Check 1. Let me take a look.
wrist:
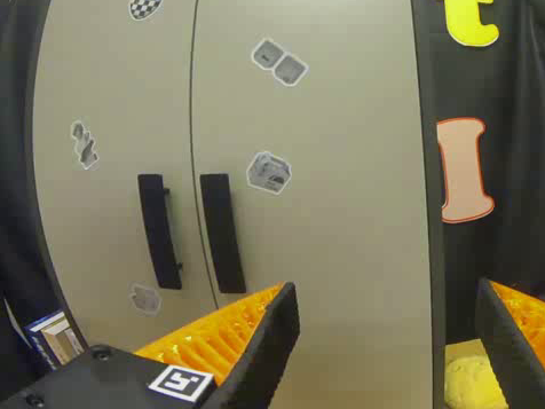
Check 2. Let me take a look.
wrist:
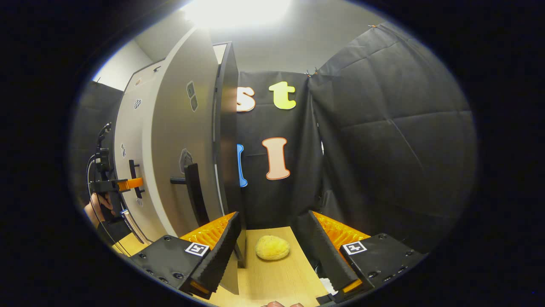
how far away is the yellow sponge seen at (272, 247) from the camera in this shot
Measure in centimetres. 50.6 centimeters
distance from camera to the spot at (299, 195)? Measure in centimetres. 95.4 centimeters
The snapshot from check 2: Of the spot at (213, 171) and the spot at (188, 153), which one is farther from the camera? The spot at (213, 171)
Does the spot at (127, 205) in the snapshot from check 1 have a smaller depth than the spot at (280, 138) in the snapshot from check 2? Yes
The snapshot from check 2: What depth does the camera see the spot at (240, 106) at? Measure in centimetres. 87.2 centimeters
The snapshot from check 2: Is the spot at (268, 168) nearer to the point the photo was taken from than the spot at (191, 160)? No
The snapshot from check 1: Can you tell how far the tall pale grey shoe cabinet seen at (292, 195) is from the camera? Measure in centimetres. 40.8 centimeters
